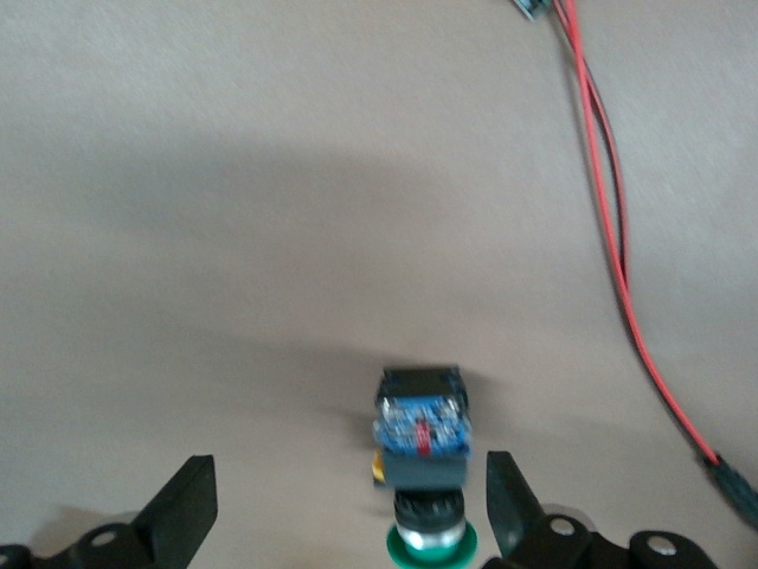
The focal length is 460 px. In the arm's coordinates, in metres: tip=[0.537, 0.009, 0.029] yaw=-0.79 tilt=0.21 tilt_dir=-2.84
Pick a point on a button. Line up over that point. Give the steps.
Button: pixel (424, 458)
Spot straight below the gripper: (367, 407)
Offset right in the picture ≈ 0.025 m
Offset up in the picture ≈ -0.006 m
Picture right, in the arm's axes = (cos(yaw), sin(yaw)) = (cos(-0.79), sin(-0.79)) = (0.704, -0.710)
Picture up, in the arm's axes = (-sin(yaw), cos(yaw)) = (0.710, 0.704)
Move = offset right × picture right + offset up × picture up = 0.025 × (0.704, -0.710) + (-0.006) × (0.710, 0.704) = (0.013, -0.022) m
Goal = tip + move = (0.537, 0.009) + (0.013, -0.022) = (0.550, -0.013) m
Length of the move = √(0.013² + (-0.022)²) = 0.026 m
Lined up before the move (within 0.02 m)? 0.026 ≥ 0.02, so no
